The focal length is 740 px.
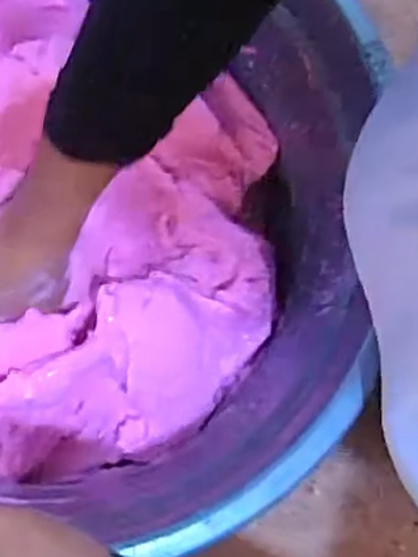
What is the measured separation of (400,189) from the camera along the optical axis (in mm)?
293

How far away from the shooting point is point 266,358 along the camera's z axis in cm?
48.7

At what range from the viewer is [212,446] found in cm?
45.7

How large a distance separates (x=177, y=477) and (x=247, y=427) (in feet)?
0.16

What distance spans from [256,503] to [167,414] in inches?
4.42

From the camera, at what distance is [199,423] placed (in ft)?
1.55

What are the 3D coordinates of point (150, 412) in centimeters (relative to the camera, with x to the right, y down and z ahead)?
(-3.6, 7.9, 44.9)

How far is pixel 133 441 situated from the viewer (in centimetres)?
45.7

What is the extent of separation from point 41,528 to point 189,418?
6.10 inches

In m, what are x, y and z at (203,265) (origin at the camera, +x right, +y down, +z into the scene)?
(-0.004, -0.009, 0.470)

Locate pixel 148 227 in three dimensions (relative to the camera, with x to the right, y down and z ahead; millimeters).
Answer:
(-39, -34, 481)

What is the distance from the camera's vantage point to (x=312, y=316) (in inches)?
17.67

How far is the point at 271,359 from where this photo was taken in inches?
18.89

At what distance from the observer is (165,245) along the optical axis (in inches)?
19.00

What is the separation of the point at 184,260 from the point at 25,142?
0.13 metres

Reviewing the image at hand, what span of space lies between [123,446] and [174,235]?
134mm

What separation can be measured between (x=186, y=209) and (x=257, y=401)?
12.8cm

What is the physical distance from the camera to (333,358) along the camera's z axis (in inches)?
15.93
